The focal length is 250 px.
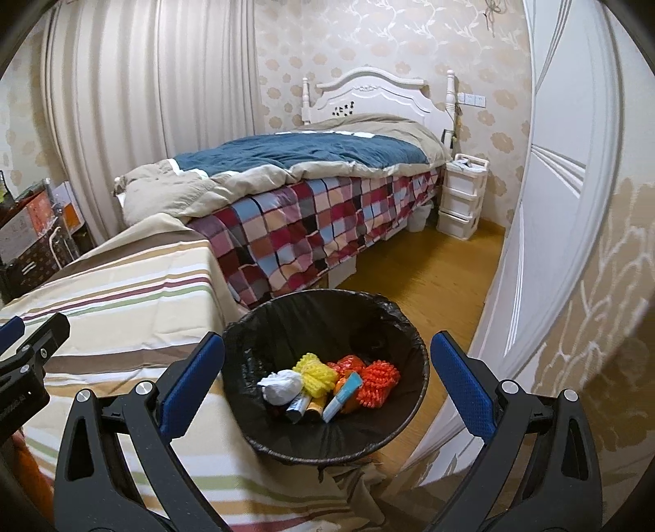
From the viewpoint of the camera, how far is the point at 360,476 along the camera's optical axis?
500mm

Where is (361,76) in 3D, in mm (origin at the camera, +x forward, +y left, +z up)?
(1811, -303, 1698)

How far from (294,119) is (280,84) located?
1.534 ft

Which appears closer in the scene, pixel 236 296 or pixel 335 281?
pixel 236 296

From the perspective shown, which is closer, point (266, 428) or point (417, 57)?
point (266, 428)

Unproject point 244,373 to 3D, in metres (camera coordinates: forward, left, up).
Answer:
(0.323, 0.119, -0.156)

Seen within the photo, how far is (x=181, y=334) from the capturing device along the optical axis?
0.234m

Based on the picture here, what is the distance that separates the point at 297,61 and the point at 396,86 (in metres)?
1.230

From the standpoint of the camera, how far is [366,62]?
1749mm

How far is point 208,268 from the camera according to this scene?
1.154ft

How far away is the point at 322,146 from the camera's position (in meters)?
1.155

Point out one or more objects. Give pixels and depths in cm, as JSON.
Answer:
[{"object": "bed", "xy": [310, 197], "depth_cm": 78.3}, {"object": "black-lined trash bin", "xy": [403, 327], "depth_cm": 33.7}, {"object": "white crumpled wad", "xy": [281, 385], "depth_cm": 31.1}]

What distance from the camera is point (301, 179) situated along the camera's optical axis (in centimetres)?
77.0

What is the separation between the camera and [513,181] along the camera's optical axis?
1481 millimetres

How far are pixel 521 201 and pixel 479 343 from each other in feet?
2.018

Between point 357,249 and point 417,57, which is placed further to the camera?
point 417,57

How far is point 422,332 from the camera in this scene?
3.351 feet

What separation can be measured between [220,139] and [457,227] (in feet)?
7.248
